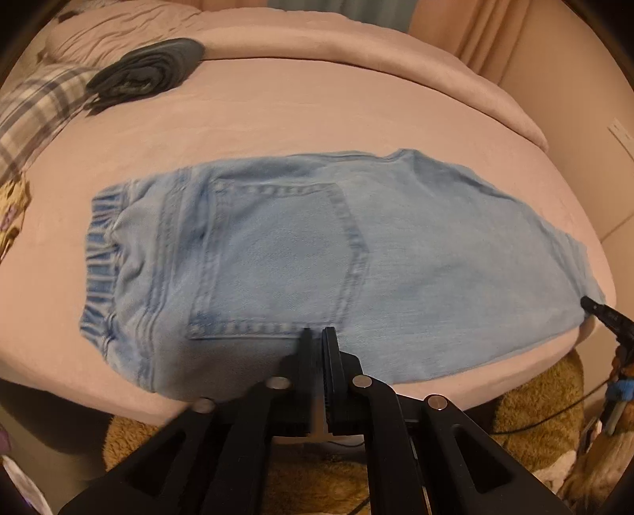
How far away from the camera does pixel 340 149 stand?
234 mm

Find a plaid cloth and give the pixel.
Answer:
(35, 106)

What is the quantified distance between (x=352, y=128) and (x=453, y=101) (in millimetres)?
485

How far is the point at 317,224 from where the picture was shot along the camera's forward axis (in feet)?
0.471

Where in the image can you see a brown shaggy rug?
(527, 400)

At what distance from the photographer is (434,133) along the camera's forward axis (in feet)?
1.027

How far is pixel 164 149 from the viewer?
201 millimetres

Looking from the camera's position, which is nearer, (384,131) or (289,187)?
(289,187)

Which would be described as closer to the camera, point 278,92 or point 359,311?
point 359,311

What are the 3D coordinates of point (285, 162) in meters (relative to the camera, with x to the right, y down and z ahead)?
(-0.021, -0.075, 0.156)

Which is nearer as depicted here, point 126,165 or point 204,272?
point 204,272

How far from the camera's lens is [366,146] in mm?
246

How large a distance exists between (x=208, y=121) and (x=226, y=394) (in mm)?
289

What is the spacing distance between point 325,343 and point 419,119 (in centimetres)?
40.8

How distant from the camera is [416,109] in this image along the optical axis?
1.167ft

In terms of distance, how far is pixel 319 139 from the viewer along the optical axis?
238 mm

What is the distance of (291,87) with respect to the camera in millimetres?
313

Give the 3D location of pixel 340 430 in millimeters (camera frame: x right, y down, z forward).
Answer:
(7, 48, 62)

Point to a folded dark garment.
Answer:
(146,71)

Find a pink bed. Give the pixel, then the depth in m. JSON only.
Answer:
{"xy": [317, 115], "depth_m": 0.268}

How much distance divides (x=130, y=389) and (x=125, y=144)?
0.278 metres
